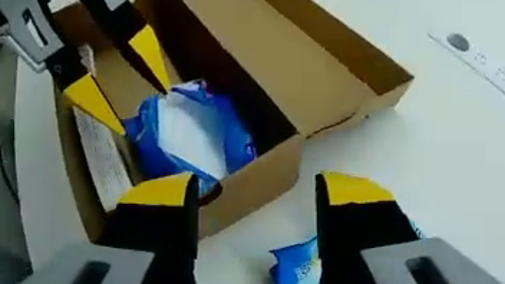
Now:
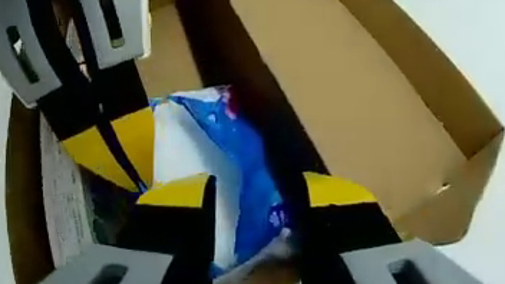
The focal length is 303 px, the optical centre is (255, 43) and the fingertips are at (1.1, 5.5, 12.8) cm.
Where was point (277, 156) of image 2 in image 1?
[245, 112]
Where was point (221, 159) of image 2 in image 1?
[207, 120]
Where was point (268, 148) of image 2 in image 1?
[239, 109]
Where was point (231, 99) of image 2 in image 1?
[208, 86]
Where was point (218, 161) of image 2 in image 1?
[206, 122]
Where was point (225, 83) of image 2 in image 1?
[201, 77]
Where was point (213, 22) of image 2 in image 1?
[186, 35]
